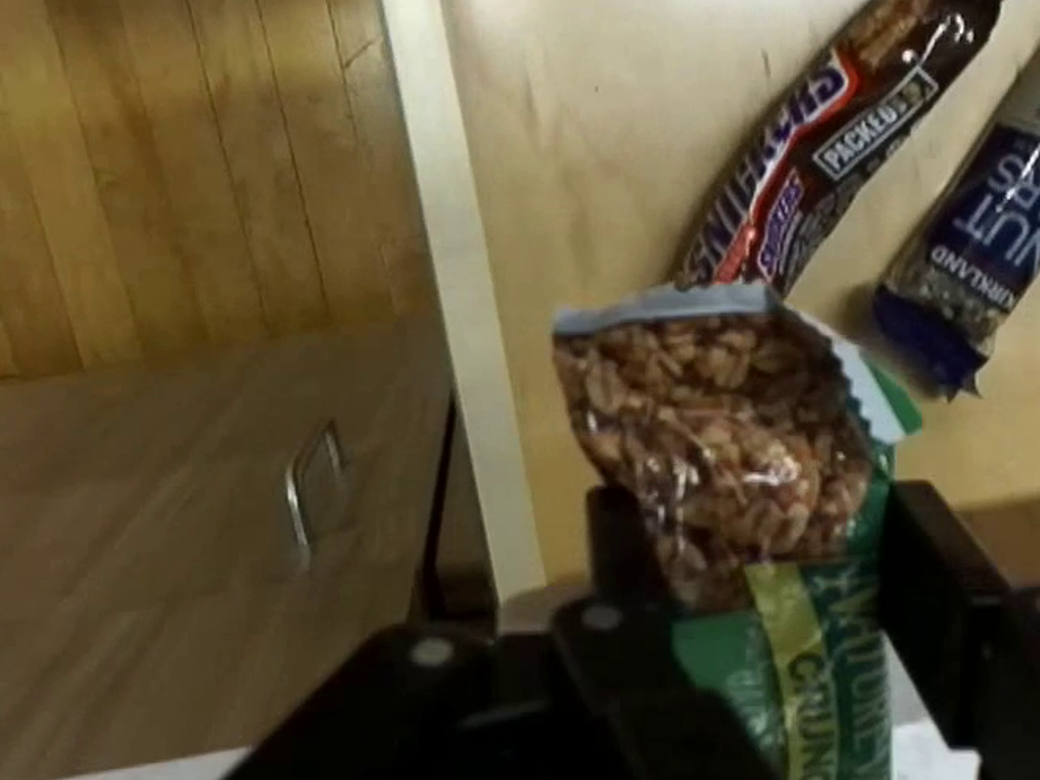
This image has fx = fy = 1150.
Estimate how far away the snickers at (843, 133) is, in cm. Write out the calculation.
Actual span ≈ 3.6 cm
Endpoints: (785, 88), (883, 165)
Span in the image = sqrt((883 - 785)^2 + (165 - 88)^2) = 125 px
Depth = focal length * actual span / span in the image = 1150 * 3.6 / 125 = 33.1 cm
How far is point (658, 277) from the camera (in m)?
0.350
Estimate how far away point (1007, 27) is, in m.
0.338
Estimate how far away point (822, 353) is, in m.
0.164
